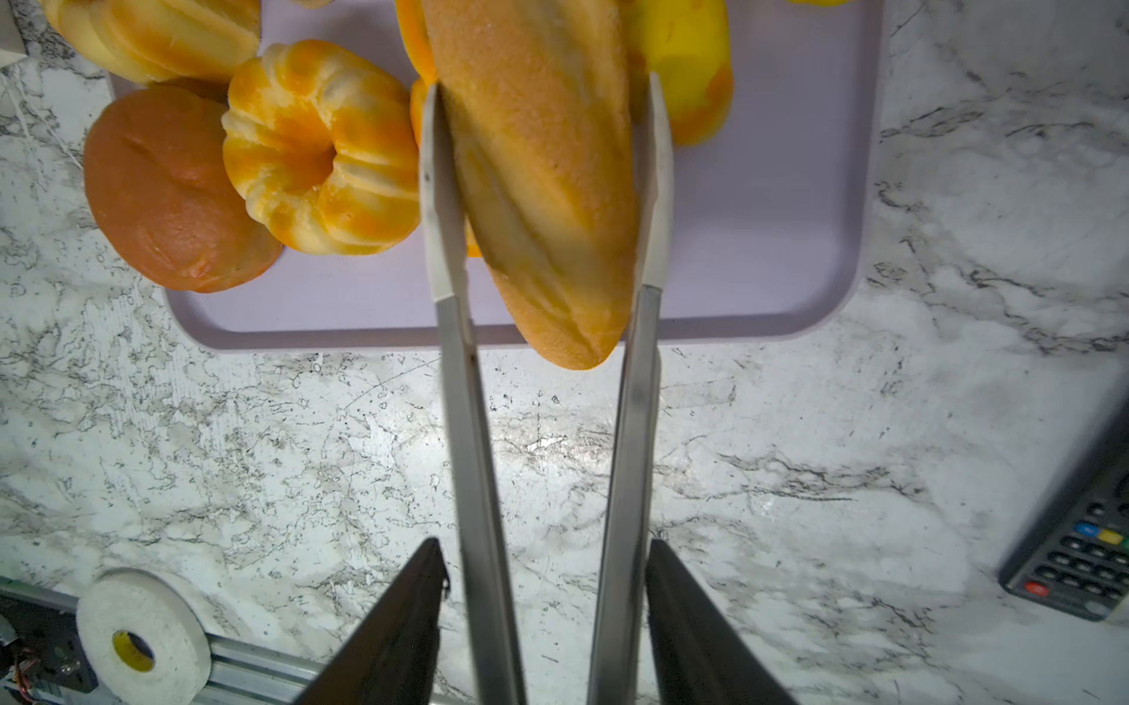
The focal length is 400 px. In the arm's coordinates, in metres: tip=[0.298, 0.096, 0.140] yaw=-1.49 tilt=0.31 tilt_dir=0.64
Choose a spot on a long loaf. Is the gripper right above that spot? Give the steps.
Long loaf: pixel (537, 183)
Where the gripper would land: (543, 565)
Offset right in the picture ≈ -0.012 m
Offset up in the picture ≈ 0.089 m
Picture right, in the arm's axes = (cos(yaw), sin(yaw)) = (cos(-1.49), sin(-1.49)) = (0.081, -0.997)
Picture up, in the arm's axes = (-sin(yaw), cos(yaw)) = (0.997, 0.081)
Move = offset right · picture right + offset up · picture up = -0.012 · (0.081, -0.997) + 0.089 · (0.997, 0.081) = (0.088, 0.019) m
Goal = tip + move = (0.298, 0.096) + (0.088, 0.019) = (0.386, 0.115) m
Distance to move = √(0.088² + 0.019²) = 0.090 m
Lined up (within 0.02 m)? 0.090 ≥ 0.02, so no
